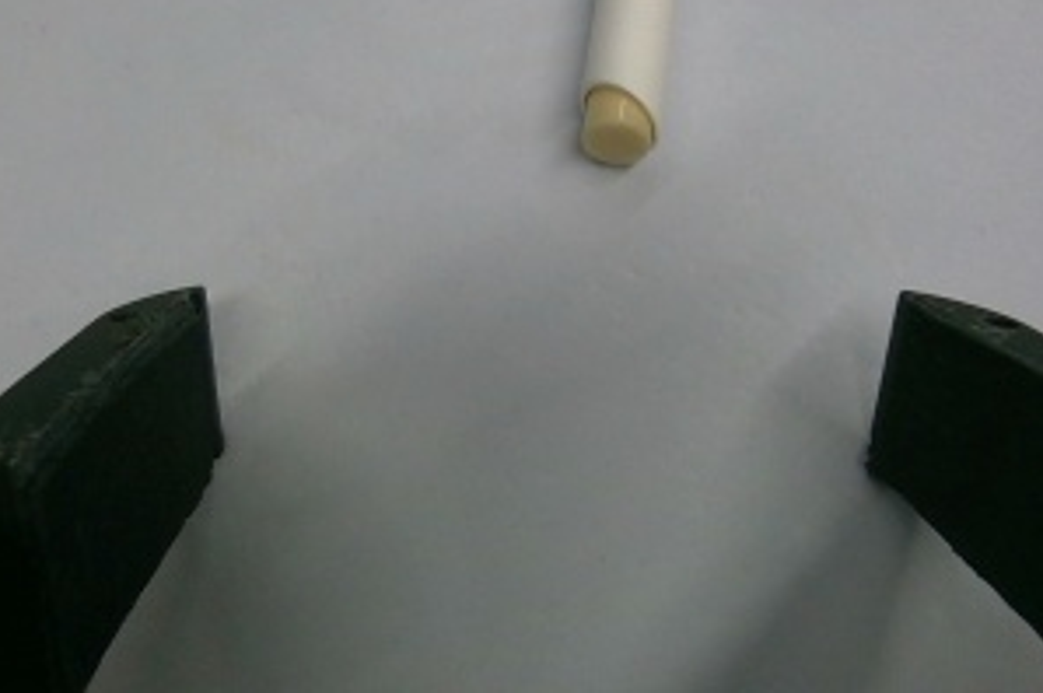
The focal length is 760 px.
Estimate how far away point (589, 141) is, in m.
0.119
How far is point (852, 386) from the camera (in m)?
0.108
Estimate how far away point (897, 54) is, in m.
0.133
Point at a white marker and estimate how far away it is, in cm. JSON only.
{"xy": [631, 1], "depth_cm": 12.7}
